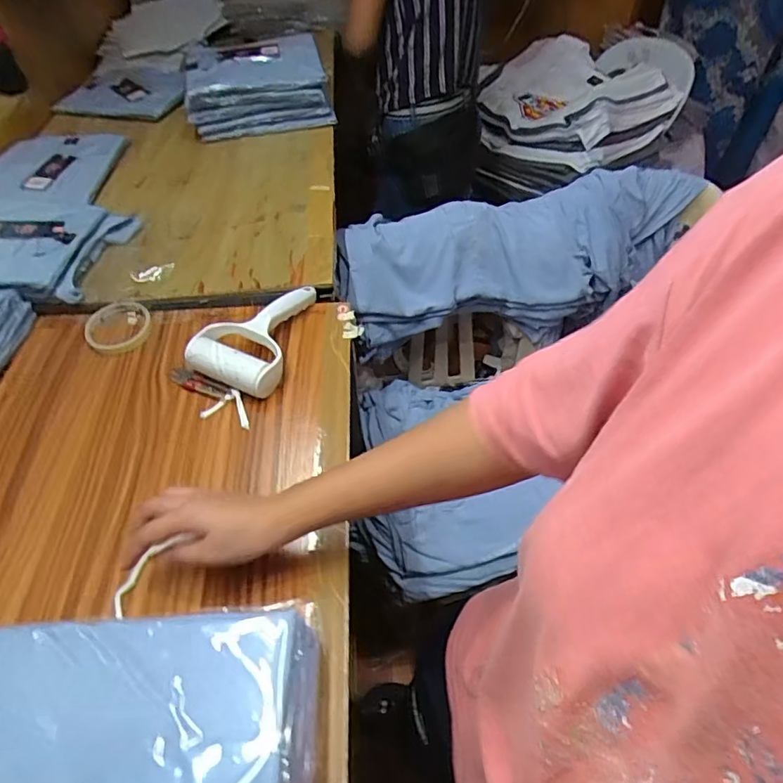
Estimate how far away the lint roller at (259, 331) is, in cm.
66.8
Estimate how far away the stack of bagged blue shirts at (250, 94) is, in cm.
102.5
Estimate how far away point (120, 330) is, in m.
0.686
